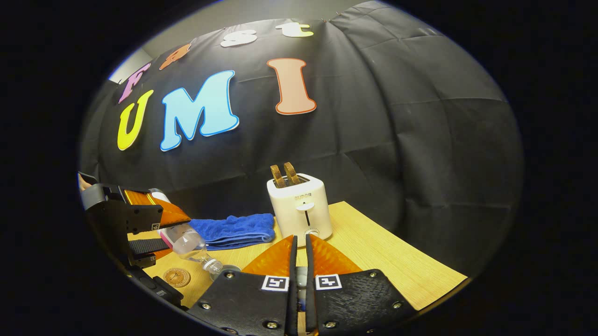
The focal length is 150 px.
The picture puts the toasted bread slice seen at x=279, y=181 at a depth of 37 cm.
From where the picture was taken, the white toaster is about 29 cm away.
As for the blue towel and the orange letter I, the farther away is the orange letter I.
